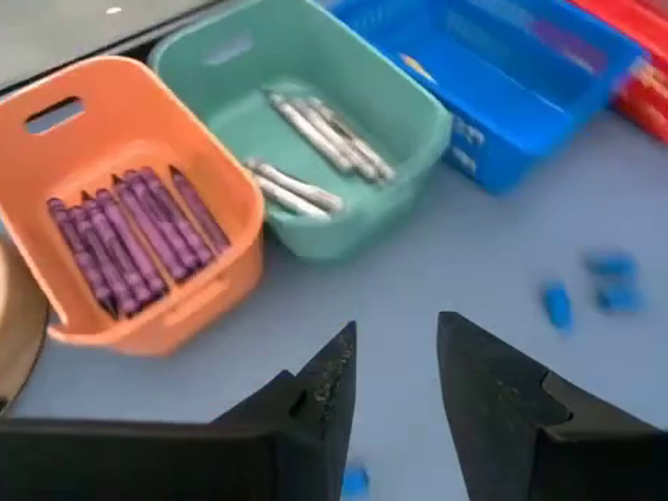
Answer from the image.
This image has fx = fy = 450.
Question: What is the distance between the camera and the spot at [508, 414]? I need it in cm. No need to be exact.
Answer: That's 7 centimeters.

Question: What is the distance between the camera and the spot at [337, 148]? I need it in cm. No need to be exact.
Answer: The camera is 28 centimeters from the spot at [337, 148].

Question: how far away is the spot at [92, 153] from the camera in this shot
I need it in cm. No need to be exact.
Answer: That's 28 centimeters.

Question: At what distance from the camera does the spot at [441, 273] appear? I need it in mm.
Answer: Maybe 245 millimeters.

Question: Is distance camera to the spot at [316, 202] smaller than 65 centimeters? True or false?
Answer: true

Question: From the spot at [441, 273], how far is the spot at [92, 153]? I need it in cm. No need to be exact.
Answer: It comes to 22 centimeters.

